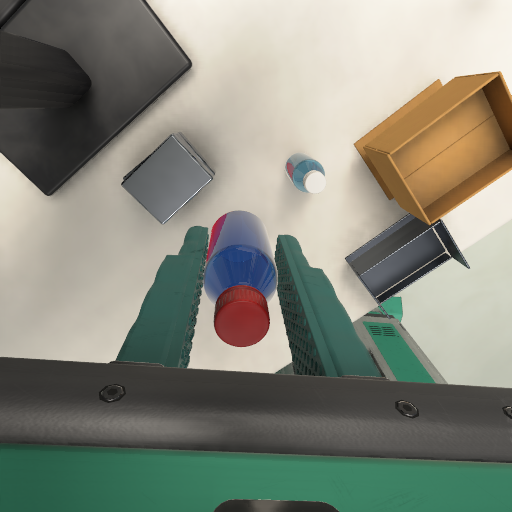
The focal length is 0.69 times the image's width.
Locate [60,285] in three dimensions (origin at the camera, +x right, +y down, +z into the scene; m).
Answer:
(-0.296, 0.045, 0.545)

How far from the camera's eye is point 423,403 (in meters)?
0.076

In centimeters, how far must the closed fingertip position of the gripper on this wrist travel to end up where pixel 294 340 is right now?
8.3

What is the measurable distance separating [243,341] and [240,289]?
22 mm

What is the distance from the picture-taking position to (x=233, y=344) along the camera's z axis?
155mm

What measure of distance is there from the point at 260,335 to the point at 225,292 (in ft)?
0.079

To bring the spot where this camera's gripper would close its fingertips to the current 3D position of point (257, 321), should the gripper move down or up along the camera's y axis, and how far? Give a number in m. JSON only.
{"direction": "down", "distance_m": 0.031}

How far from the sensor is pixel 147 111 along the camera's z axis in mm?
457

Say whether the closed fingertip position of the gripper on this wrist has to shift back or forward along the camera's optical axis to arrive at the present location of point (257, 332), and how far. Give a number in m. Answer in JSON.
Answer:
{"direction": "back", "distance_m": 0.055}

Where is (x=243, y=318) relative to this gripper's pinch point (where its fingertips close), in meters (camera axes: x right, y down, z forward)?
(0.003, 0.029, -0.058)

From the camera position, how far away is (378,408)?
0.239ft

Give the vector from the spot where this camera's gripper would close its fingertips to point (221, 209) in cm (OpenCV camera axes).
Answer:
(-4.1, -6.3, 30.4)

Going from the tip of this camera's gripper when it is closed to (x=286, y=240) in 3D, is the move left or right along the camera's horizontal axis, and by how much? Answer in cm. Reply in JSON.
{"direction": "right", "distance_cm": 2.5}

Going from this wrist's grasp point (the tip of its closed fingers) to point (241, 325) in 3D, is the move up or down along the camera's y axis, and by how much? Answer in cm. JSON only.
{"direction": "down", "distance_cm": 3.3}

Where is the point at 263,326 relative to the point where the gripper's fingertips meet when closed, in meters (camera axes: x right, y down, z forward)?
(0.012, 0.033, -0.056)

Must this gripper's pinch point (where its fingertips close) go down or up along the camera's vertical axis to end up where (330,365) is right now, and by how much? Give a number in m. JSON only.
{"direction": "down", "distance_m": 0.034}

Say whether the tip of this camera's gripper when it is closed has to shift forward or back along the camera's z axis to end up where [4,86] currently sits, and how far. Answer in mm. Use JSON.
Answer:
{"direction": "forward", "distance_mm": 69}

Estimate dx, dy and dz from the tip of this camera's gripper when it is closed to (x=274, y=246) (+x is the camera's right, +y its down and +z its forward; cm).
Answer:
(3.6, -1.1, 33.0)

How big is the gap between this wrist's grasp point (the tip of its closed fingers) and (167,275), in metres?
0.074

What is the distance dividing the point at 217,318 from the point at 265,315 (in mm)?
20
